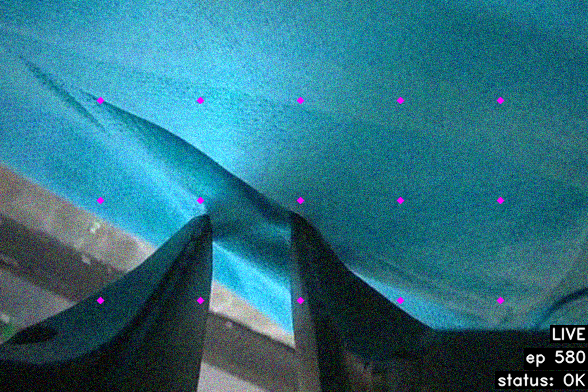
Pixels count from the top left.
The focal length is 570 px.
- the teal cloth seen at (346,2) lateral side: Right
